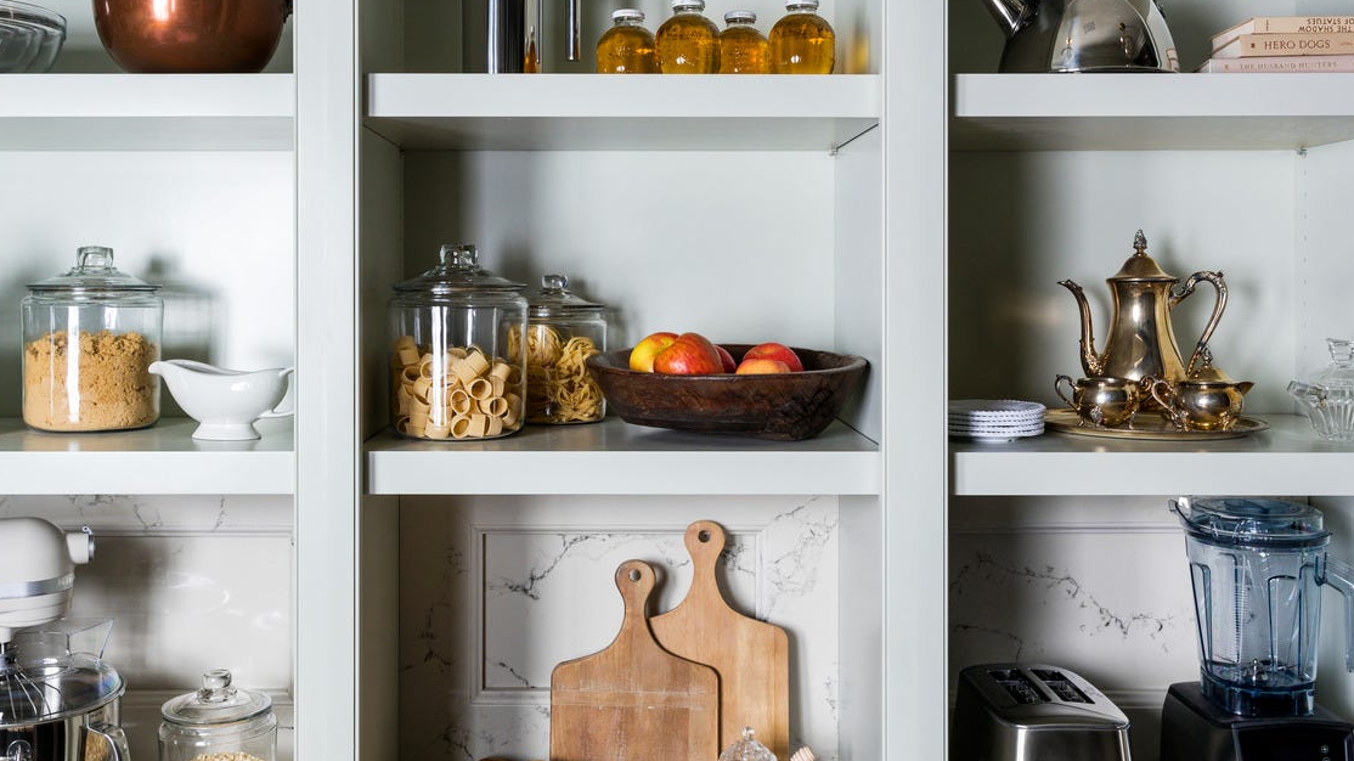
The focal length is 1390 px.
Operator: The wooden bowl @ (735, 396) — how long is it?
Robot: 28 cm
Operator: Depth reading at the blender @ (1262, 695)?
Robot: 160 cm
